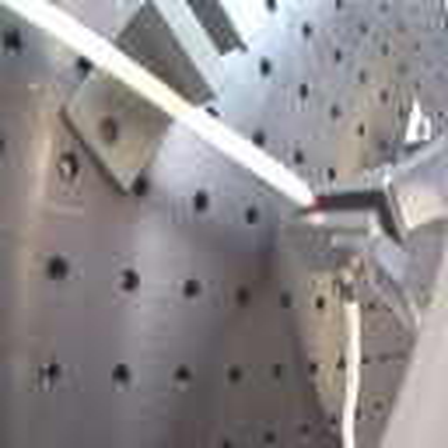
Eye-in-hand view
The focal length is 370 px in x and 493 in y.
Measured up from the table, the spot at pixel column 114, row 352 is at 0 millimetres.
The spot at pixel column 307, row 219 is 28 millimetres above the table.
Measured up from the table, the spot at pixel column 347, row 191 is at 40 millimetres.
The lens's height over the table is 115 millimetres.
